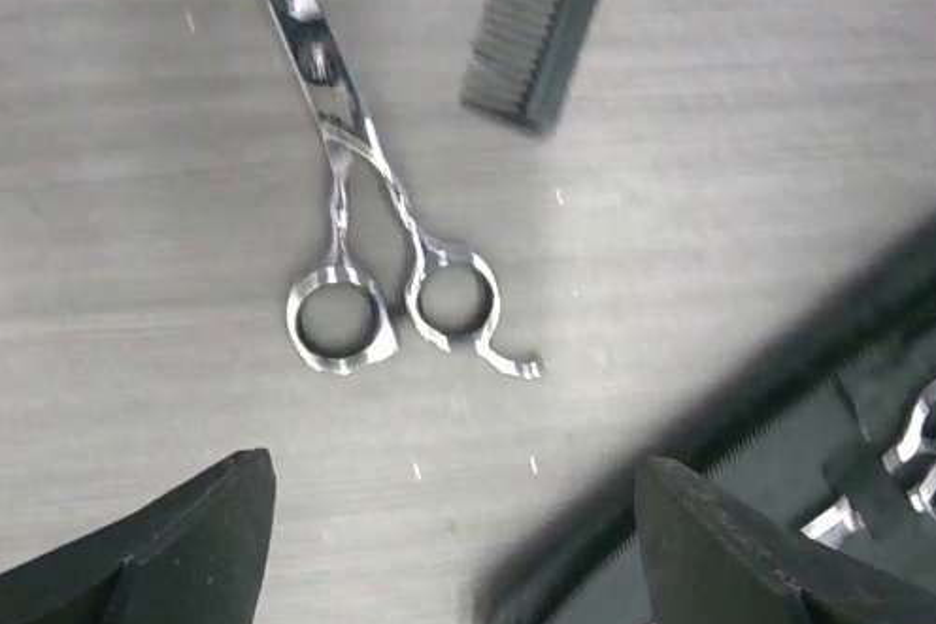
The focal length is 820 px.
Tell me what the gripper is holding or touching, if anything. Nothing that can be seen
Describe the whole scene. A pair of shiny metal scissors with a curved finger rest lies on a grey, streaked surface, with part of a dark comb-like item to its upper right. At the lower right is an open dark case with a zipped edge, holding some shiny metal tools. Two dark gripper fingers reach in from the bottom corners.
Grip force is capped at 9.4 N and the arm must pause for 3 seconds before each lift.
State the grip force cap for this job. The grip force is capped at 9.4 N.
Tell me the sideways offset of the loose scissors at (327, 91) relative to the end effector. Left: 1.1 inches
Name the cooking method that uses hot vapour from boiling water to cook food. Steaming
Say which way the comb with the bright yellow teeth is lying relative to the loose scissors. The comb's teeth are grey, not yellow; it's to the right of the scissors.
